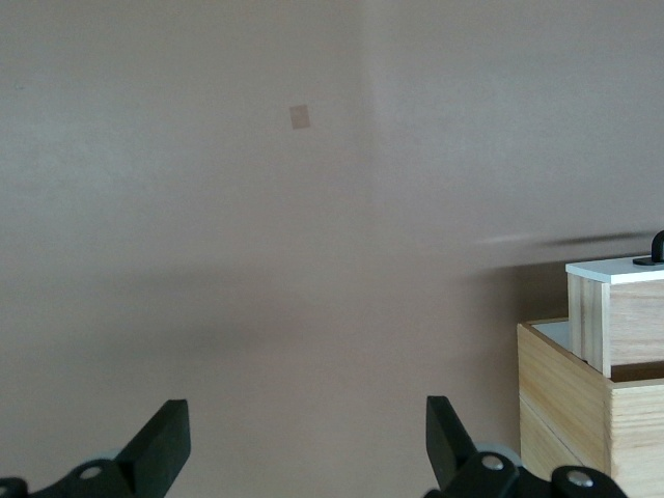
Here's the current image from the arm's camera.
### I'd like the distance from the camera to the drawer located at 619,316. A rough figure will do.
45 cm.

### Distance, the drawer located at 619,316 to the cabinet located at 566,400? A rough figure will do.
12 cm.

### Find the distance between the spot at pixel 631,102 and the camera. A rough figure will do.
54 cm.

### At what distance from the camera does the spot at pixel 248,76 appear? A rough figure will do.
53 cm.

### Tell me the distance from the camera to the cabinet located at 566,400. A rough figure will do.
47 cm.

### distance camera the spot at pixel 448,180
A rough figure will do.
55 cm.

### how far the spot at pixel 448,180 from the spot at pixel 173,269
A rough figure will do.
40 cm.

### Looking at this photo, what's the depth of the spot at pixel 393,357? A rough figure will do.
59 cm.

